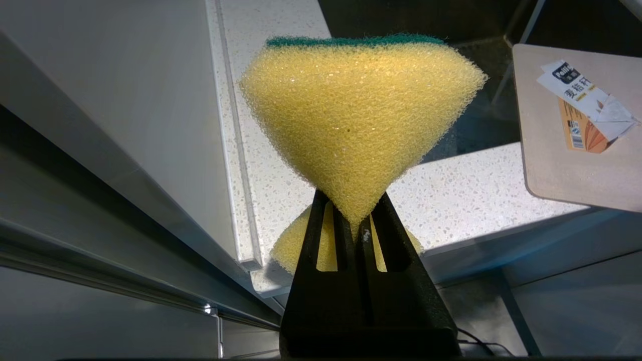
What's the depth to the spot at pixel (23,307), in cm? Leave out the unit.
12.3
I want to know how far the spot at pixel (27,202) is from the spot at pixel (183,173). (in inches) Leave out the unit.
2.9
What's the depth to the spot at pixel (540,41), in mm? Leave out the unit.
699
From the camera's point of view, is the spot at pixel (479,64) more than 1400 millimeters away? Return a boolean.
false
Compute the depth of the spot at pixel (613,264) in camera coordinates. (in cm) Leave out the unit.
67.1
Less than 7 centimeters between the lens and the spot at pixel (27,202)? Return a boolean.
false
